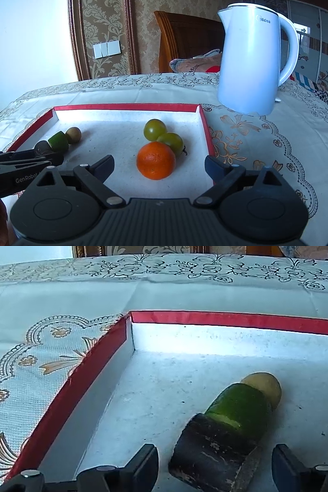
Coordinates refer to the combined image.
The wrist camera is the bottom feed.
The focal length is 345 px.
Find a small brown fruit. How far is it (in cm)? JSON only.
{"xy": [265, 386], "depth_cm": 20.0}
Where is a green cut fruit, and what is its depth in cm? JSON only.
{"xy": [242, 408], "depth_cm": 17.4}
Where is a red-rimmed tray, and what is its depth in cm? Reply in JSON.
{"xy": [311, 328], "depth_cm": 25.9}
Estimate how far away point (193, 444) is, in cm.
15.0
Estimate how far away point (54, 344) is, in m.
0.291
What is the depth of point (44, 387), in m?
0.234
